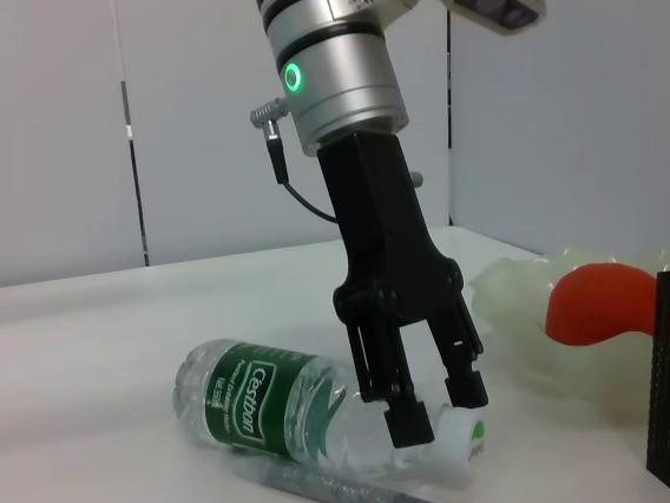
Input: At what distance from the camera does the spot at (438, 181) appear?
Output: Looks like 37.8 inches.
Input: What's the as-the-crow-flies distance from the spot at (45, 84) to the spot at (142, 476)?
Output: Approximately 21.2 inches.
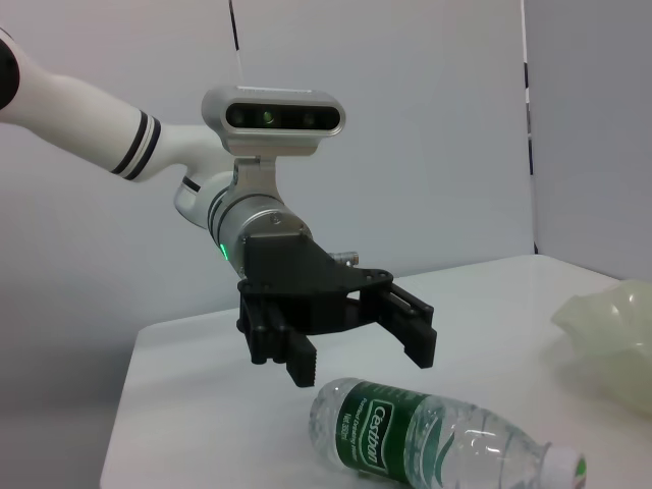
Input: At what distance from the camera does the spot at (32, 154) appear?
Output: Looks like 30.8 inches.
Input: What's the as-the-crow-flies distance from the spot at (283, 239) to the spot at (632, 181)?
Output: Approximately 19.8 inches.
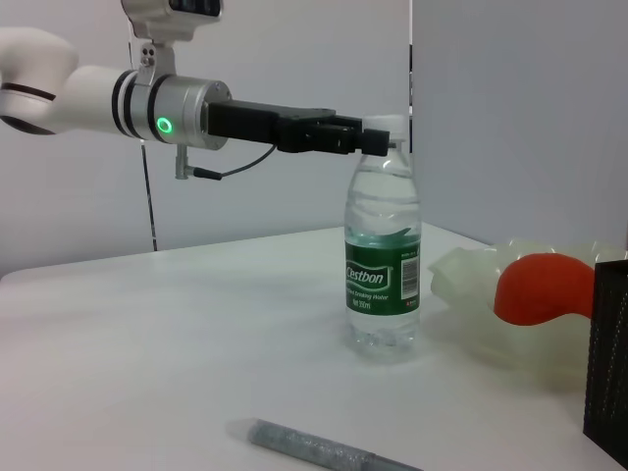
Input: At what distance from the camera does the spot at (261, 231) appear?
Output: Looks like 35.5 inches.
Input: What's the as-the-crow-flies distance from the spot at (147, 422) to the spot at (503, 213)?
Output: Approximately 20.5 inches.
